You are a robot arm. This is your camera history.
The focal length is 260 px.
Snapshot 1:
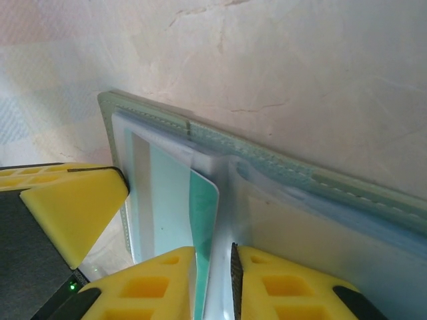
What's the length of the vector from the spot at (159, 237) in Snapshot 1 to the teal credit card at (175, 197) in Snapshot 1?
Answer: 3.3 cm or so.
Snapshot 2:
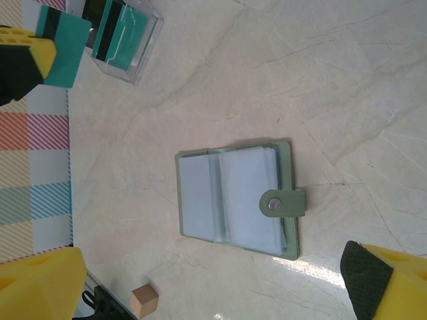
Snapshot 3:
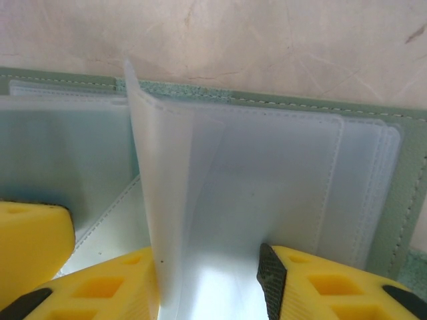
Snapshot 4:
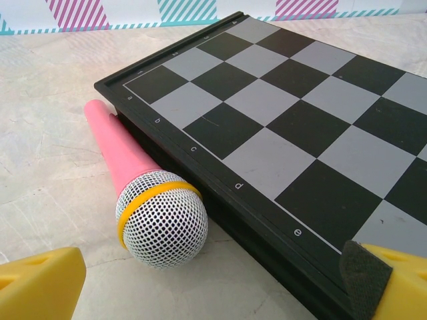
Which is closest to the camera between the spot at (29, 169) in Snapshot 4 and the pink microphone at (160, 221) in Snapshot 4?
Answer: The pink microphone at (160, 221) in Snapshot 4, I think.
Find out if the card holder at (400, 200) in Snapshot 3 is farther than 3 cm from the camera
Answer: Yes.
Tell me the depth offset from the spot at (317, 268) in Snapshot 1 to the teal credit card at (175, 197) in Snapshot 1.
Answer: The teal credit card at (175, 197) in Snapshot 1 is farther by 2.9 cm.
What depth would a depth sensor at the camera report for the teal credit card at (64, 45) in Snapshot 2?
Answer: Depth: 29.2 cm.
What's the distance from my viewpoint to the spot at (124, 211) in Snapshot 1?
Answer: That's 15.1 cm.
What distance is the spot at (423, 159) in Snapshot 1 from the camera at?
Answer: 5.1 cm.
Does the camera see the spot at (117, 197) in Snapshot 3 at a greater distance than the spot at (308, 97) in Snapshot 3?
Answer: Yes.
